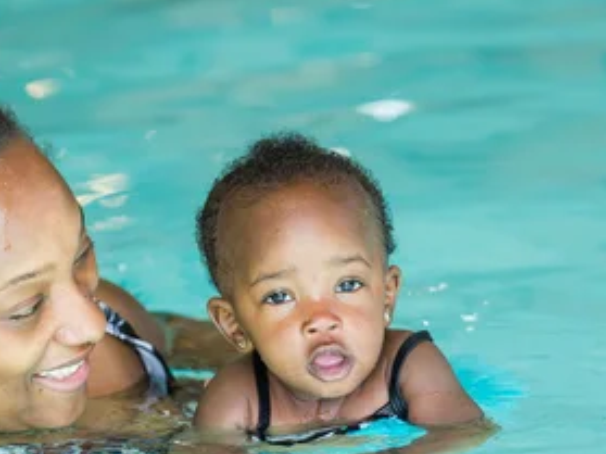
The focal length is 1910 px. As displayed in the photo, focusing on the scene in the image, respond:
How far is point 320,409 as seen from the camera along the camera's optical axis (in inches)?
164

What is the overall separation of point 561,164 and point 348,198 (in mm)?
1970

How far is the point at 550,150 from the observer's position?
237 inches

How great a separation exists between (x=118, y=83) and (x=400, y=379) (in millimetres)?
3113

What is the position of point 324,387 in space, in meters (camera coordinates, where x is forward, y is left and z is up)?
(4.01, -0.05, -0.34)

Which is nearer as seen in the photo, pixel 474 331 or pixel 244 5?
pixel 474 331

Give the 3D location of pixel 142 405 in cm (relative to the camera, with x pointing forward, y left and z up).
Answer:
(420, 36, -39)

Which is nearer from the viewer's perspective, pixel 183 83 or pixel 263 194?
pixel 263 194

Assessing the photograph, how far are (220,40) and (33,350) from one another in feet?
13.1

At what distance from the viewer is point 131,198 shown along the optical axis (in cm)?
583

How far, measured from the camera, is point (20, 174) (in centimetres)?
350

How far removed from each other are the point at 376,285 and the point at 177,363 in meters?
0.87

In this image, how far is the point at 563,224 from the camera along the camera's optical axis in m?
5.45

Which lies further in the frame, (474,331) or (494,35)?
(494,35)

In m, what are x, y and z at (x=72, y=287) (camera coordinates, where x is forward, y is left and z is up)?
(3.54, 0.43, -0.11)

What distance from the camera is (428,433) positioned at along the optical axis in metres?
3.99

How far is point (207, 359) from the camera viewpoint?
4.69 metres

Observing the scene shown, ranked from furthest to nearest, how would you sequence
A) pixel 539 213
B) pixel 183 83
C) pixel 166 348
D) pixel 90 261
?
pixel 183 83 > pixel 539 213 > pixel 166 348 > pixel 90 261

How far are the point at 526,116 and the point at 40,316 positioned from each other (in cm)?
309

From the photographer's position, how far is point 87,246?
3.65 m

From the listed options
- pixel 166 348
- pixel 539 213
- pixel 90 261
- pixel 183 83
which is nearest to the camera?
pixel 90 261

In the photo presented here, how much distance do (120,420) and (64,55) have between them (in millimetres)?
3513

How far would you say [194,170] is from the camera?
5992 millimetres
